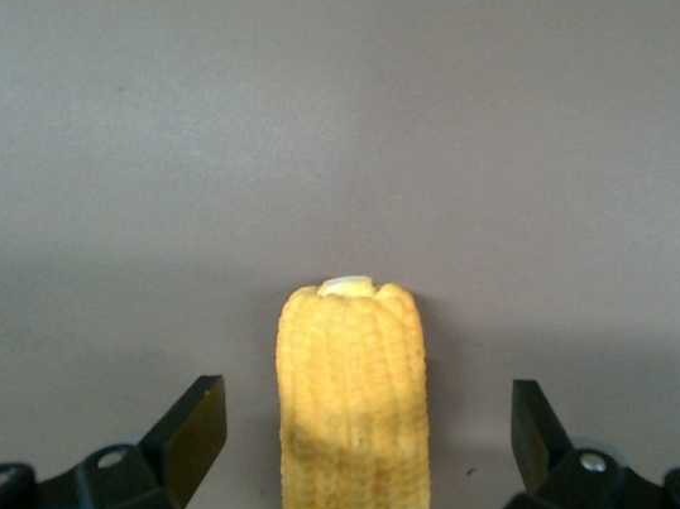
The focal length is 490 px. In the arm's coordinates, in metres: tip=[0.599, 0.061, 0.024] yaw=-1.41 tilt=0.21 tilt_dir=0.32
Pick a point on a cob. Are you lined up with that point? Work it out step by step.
Cob: at (352, 394)
Spot straight below the gripper: (372, 390)
Gap right in the picture ≈ -0.005 m
Gap up in the picture ≈ 0.003 m
Picture right, in the arm's axes = (cos(yaw), sin(yaw)) = (cos(-1.41), sin(-1.41)) = (0.160, -0.987)
Picture up, in the arm's axes = (-sin(yaw), cos(yaw)) = (0.987, 0.160)
Move = gap right × picture right + gap up × picture up = -0.005 × (0.160, -0.987) + 0.003 × (0.987, 0.160) = (0.002, 0.005) m
New position = tip + move = (0.599, 0.061) + (0.002, 0.005) = (0.601, 0.066) m
Distance to move = √(0.002² + 0.005²) = 0.005 m
Lined up (within 0.02 m)? 0.005 < 0.02, so yes
